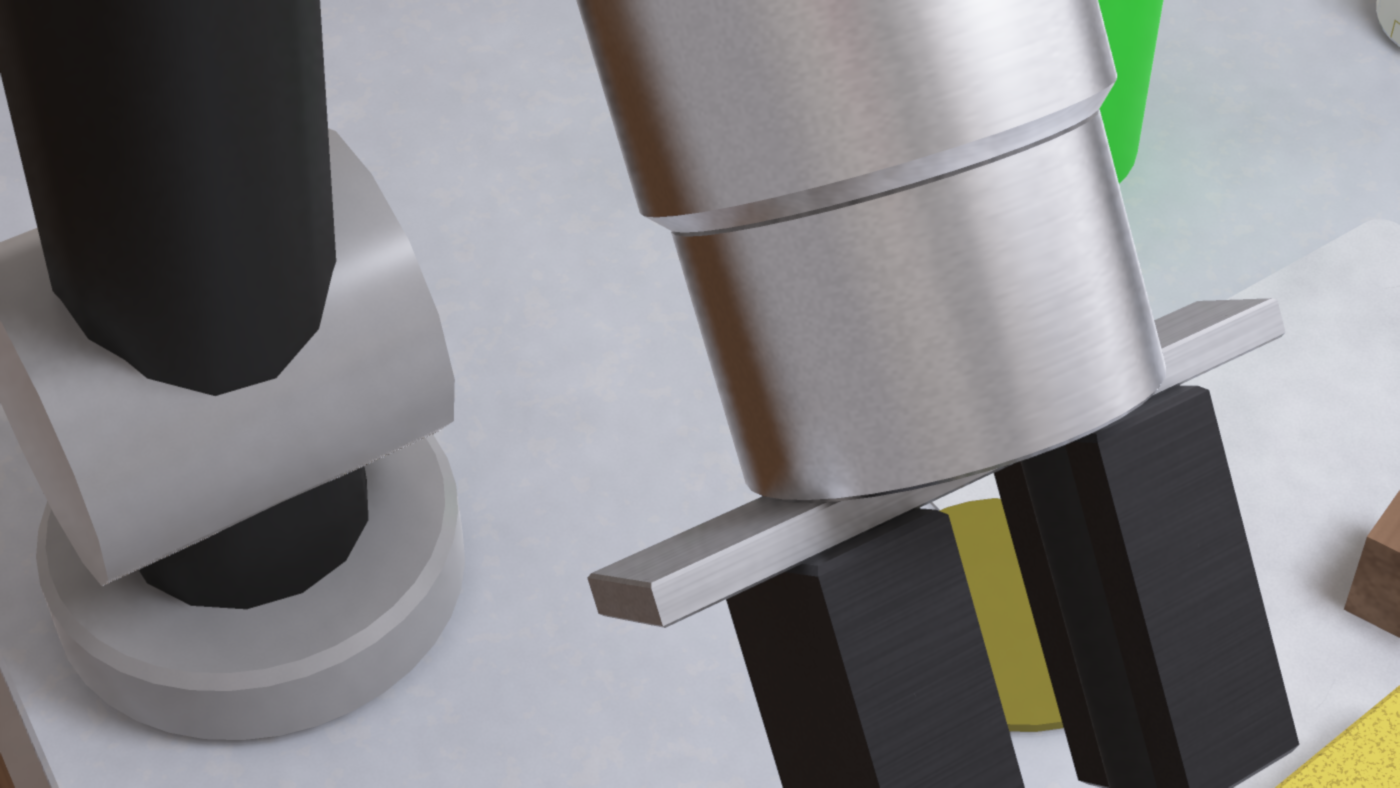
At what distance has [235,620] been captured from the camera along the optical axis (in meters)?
0.728

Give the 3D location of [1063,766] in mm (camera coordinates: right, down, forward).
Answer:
(117, 120, 728)

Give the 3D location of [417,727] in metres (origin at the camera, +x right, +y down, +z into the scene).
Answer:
(-0.093, 0.109, 0.741)

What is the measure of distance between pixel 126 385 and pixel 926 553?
398 mm

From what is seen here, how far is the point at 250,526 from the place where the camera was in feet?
2.313

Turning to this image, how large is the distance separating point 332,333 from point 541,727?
158 mm

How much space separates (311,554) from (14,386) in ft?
0.360

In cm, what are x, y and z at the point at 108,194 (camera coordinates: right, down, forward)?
(-15.0, -5.1, 57.5)

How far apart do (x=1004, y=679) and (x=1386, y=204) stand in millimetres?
295

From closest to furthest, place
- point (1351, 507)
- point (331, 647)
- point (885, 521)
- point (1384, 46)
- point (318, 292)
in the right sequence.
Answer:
point (885, 521)
point (318, 292)
point (331, 647)
point (1351, 507)
point (1384, 46)

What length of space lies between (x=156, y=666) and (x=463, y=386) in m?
0.179

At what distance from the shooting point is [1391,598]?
0.751 meters

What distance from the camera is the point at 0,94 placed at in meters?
0.968

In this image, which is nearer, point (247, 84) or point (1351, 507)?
point (247, 84)

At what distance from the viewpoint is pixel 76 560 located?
2.448 ft

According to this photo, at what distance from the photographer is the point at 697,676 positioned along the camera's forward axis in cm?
75.4

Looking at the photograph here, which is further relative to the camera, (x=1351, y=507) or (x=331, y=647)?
(x=1351, y=507)

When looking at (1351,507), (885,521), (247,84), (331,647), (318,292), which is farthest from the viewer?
(1351,507)

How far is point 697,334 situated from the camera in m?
0.864

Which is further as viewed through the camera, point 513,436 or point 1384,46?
point 1384,46

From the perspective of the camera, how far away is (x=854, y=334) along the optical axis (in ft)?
0.920

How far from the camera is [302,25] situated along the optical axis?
22.14 inches

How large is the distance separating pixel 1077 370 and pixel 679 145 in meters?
0.057
